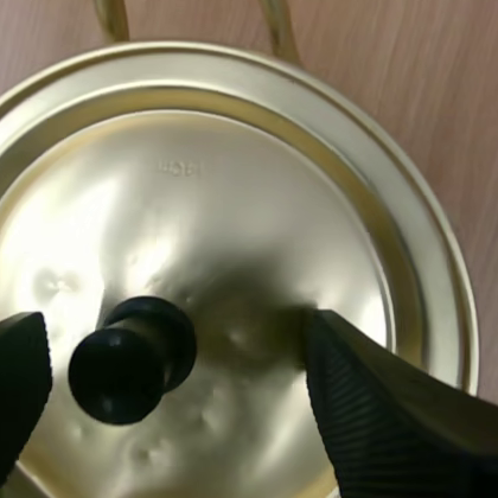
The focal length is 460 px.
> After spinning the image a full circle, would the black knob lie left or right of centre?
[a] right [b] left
[b]
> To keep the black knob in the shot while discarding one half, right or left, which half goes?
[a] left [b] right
[b]
